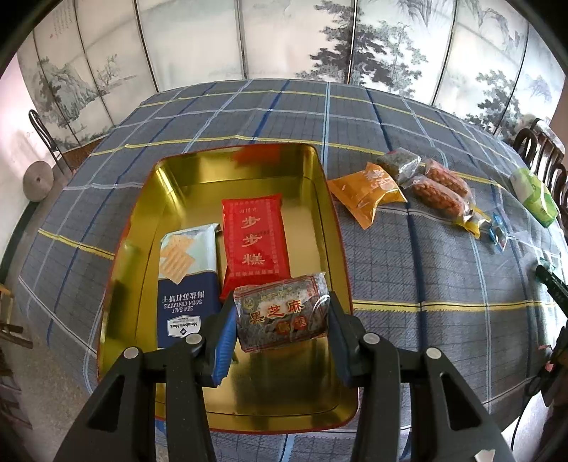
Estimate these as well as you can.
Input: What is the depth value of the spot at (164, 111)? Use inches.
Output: 15.8 in
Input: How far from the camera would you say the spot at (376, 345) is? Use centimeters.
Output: 6.8 cm
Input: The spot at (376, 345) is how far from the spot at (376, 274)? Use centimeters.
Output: 12.7 cm
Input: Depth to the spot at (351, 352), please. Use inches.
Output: 2.7 in
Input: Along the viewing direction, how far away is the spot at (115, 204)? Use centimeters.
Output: 24.0 cm
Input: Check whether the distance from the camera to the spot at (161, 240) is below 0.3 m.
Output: Yes
